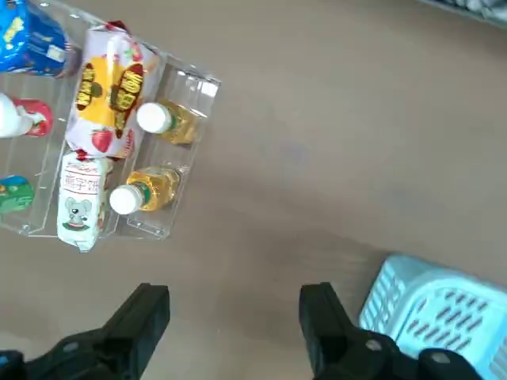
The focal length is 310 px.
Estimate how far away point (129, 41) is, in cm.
38.5
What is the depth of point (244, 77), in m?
0.55
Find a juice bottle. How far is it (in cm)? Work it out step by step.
Location: (150, 189)
Edges: (142, 169), (147, 211)
Span in pixels = √((147 − 142)² + (211 − 169)²) = 42 px
Actual span ≈ 7.0 cm
Distance from the camera = focal length × actual span ÷ span in pixels = 310 × 7.0 ÷ 42 = 51.7 cm
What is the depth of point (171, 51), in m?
0.55
